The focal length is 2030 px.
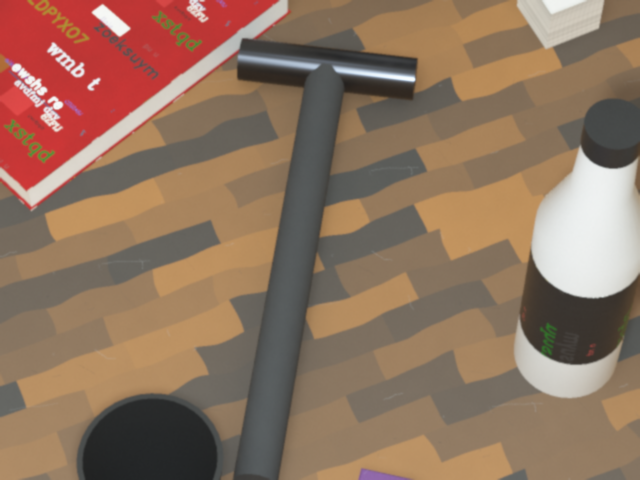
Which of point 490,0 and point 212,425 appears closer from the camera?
point 212,425

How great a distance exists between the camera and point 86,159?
123.7 centimetres

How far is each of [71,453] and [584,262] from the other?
1.027ft

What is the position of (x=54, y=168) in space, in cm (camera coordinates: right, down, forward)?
(-15.9, -4.3, 121.5)

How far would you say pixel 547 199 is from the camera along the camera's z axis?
1.05 meters

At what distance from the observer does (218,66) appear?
1.28 m

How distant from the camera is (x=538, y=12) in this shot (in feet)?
4.18

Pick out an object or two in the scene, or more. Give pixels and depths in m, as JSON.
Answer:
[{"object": "bottle", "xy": [584, 261], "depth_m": 1.037}]

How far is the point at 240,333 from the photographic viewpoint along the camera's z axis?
1181 mm

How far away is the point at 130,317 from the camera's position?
3.893 ft

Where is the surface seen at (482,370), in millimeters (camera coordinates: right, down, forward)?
(94, 75, 1168)

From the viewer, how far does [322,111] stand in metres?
1.23

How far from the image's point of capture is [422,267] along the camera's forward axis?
1.20 metres

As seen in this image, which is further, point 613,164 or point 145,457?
point 145,457

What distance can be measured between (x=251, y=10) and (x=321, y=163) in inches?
4.90

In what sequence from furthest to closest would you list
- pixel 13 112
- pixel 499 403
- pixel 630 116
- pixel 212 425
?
pixel 13 112 → pixel 499 403 → pixel 212 425 → pixel 630 116

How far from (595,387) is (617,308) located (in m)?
0.09

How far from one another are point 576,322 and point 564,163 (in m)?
0.18
